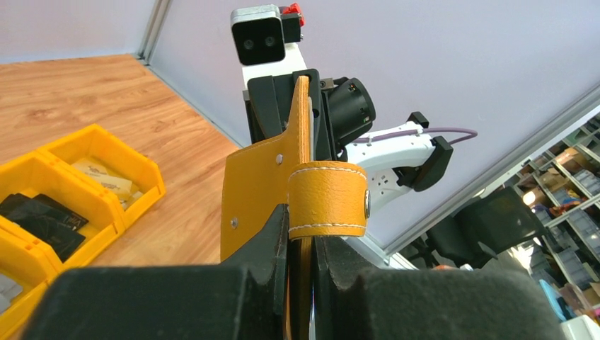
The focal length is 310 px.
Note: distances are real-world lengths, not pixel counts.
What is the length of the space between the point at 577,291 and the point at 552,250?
712mm

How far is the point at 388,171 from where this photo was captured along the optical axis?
553 mm

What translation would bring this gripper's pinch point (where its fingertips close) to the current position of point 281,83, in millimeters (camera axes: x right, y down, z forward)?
(-20, -94, 107)

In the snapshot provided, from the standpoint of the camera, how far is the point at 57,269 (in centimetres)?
41.2

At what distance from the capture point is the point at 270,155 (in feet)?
0.540

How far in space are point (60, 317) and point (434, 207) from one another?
3.129 ft

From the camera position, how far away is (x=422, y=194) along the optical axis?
0.888 metres

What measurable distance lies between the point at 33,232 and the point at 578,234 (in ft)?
17.759

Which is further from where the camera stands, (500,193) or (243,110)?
(500,193)

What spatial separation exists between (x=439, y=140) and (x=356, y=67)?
40.8cm

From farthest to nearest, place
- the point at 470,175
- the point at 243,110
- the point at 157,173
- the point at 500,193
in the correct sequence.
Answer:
1. the point at 500,193
2. the point at 243,110
3. the point at 470,175
4. the point at 157,173

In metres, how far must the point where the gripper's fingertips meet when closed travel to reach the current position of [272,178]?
0.025

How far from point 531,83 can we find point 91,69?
1.077 m

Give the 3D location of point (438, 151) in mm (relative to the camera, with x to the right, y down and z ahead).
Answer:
(210, -35, 480)

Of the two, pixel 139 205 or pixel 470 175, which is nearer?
pixel 139 205

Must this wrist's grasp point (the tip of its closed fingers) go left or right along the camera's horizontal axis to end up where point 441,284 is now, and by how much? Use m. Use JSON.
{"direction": "right", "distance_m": 0.016}

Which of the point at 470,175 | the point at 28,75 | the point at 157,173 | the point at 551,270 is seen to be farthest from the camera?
the point at 551,270

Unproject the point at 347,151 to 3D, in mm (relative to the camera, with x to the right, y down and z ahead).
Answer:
(57, -30, 420)

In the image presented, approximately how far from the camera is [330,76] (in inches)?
33.19

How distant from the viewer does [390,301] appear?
3.2cm

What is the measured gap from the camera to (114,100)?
756mm

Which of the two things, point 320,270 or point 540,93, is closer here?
point 320,270

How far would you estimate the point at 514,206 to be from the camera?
2.450 meters

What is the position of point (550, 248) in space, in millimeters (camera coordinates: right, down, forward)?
(3383, 1034, 4160)

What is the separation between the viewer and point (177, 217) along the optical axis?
641 millimetres

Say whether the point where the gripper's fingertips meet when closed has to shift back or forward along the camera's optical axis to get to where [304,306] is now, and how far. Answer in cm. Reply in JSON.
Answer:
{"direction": "back", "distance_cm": 4.4}

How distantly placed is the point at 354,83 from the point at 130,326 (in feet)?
1.112
